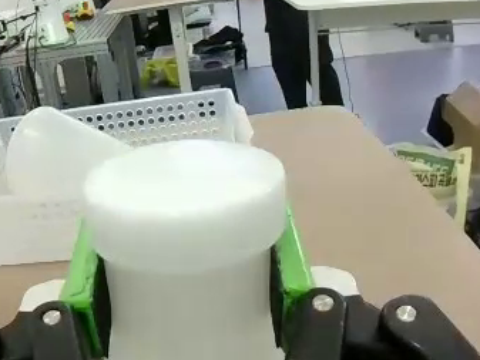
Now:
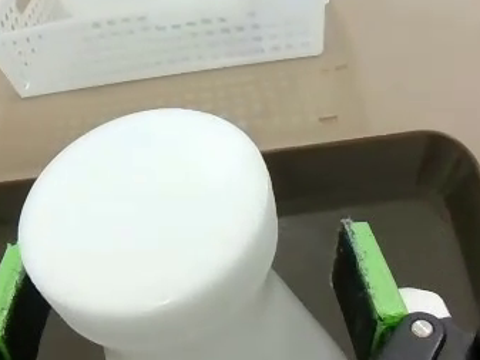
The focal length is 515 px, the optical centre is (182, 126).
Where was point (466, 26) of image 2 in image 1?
[384, 207]
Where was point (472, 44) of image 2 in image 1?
[389, 223]
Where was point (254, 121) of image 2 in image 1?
hidden
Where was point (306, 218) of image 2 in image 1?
out of view
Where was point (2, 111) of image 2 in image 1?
out of view
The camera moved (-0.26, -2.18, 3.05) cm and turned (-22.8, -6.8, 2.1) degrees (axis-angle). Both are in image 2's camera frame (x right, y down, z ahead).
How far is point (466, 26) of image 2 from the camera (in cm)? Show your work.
Same point in image 1: (384, 207)
Lens distortion: too large to triangulate
Depth: about 38.3 cm
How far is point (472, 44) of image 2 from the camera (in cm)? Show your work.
Same point in image 1: (389, 223)
Lens distortion: too large to triangulate
Depth: about 36.6 cm
